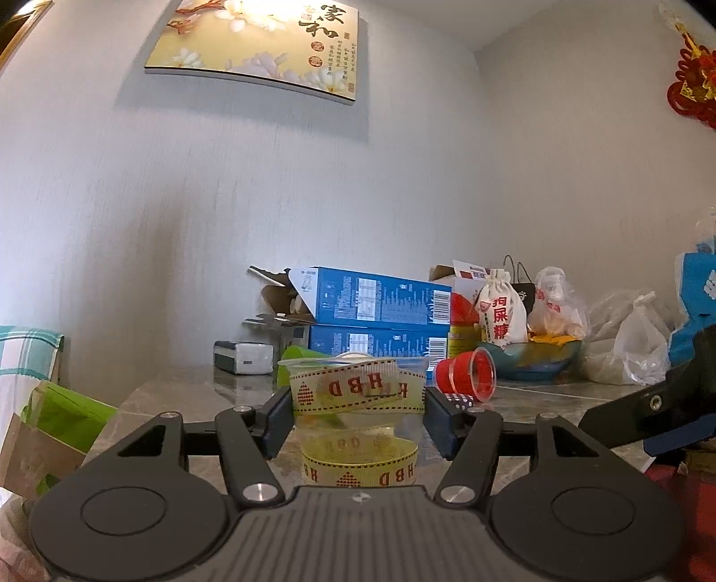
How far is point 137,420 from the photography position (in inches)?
10.00

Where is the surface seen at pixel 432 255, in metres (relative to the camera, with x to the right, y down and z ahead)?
(0.246, -0.197, 1.073)

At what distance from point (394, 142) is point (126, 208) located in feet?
2.820

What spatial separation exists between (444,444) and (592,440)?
0.166ft

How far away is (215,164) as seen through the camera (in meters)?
0.766

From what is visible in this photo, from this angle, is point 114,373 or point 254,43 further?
point 254,43

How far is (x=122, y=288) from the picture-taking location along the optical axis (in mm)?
655

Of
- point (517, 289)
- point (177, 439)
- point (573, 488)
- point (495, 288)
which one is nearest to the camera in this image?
point (573, 488)

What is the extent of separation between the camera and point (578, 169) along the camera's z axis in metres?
0.913

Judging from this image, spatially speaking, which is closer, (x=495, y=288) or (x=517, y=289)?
(x=495, y=288)

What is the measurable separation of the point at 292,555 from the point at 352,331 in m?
0.585

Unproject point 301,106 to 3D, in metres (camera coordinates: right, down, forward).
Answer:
(-0.175, -0.649, 0.881)

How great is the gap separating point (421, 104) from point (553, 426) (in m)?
1.343

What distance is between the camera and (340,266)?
92.3cm

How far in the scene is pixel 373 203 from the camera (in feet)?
3.218

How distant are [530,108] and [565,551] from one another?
1536 mm

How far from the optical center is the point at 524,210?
45.11 inches

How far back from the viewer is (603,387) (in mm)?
479

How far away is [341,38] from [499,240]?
39.59 inches

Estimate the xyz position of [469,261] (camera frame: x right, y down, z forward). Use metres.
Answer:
(0.403, -0.194, 1.147)

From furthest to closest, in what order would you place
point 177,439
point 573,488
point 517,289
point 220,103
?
point 517,289
point 220,103
point 177,439
point 573,488

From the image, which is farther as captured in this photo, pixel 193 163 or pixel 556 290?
pixel 193 163

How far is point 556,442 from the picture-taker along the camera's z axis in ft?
0.268
